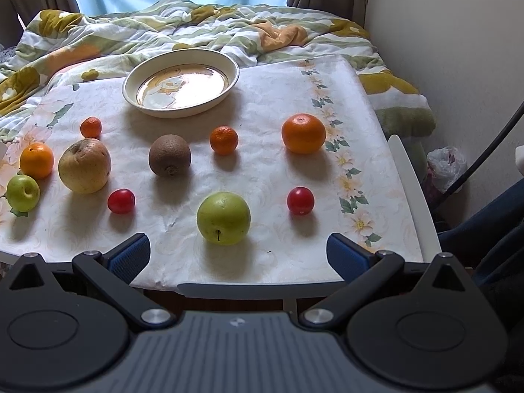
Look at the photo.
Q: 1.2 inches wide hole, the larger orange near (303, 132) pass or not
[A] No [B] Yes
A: A
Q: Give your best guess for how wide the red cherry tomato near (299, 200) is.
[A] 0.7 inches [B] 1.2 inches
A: B
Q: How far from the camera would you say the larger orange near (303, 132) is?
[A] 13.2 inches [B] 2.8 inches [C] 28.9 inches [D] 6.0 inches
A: A
